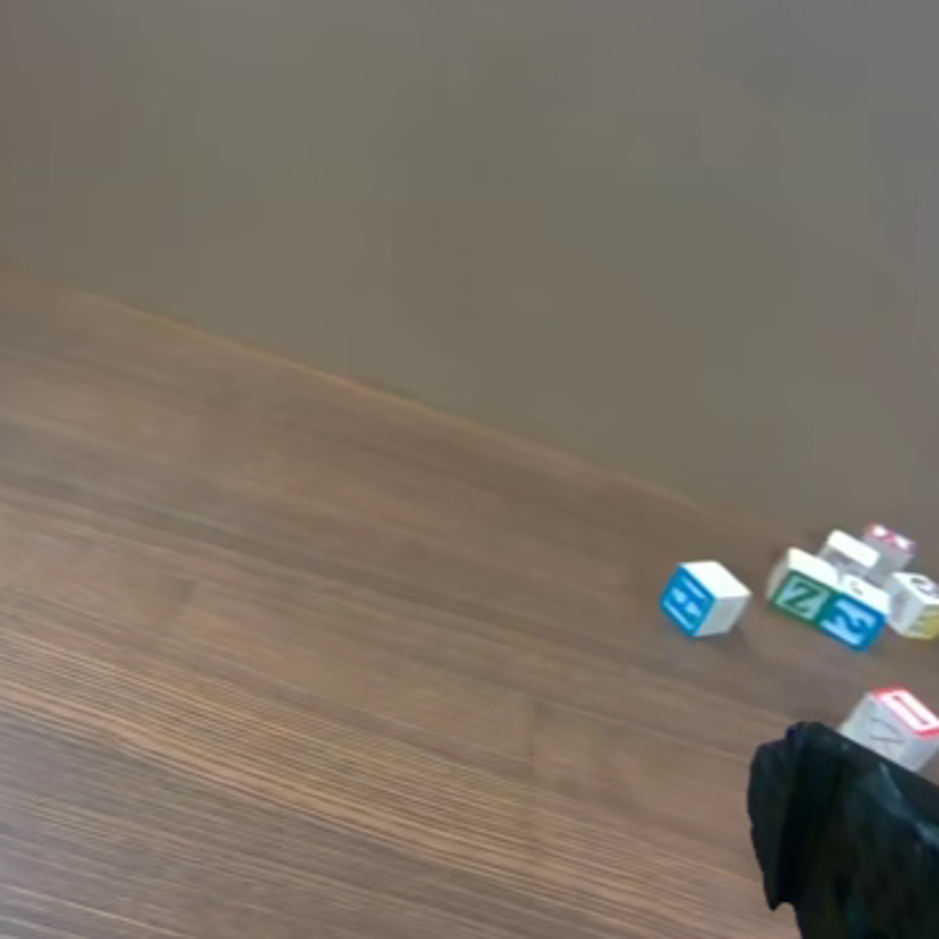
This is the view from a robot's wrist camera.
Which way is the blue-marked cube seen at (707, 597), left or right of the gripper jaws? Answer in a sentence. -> For alignment with the blue-marked cube seen at (707, 597), the direction of travel is right.
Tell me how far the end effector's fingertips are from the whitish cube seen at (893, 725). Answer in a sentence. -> The whitish cube seen at (893, 725) sits 0.416m from the gripper's fingertips.
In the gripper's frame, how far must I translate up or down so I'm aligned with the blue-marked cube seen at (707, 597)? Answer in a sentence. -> The gripper's vertical error to the blue-marked cube seen at (707, 597), expressed in its own frame, is 0.195m down.
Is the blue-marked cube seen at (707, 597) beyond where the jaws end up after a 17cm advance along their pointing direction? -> Yes
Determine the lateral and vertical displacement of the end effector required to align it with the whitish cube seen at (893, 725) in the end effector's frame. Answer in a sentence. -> The alignment correction needed for the whitish cube seen at (893, 725) in gripper coordinates is 0.256m right and 0.220m down.
